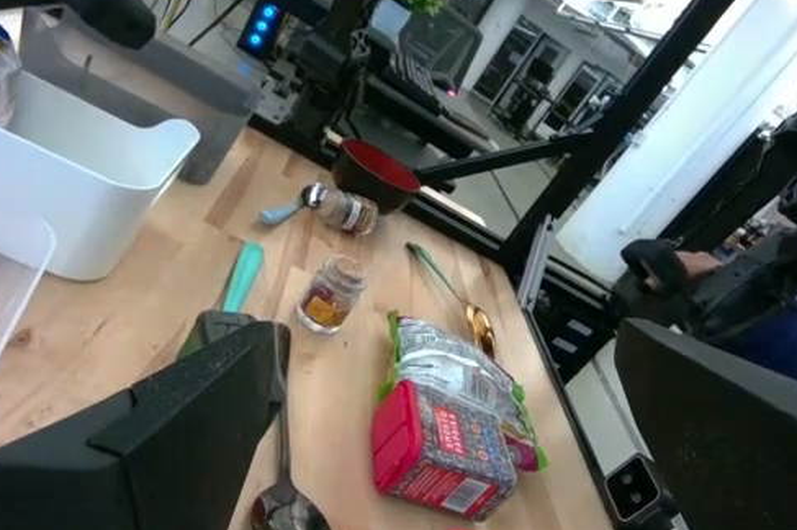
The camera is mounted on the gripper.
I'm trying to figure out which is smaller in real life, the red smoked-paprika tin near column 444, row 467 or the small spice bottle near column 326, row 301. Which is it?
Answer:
the small spice bottle
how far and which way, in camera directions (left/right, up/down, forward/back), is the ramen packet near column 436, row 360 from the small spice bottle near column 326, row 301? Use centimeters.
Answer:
8.6 cm right, 4.5 cm down, 1.1 cm back
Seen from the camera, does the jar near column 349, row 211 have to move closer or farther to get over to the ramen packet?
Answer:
closer
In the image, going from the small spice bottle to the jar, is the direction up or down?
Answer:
up
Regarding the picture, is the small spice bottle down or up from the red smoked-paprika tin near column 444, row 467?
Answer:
up
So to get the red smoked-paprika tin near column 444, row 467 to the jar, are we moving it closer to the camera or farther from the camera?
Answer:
farther
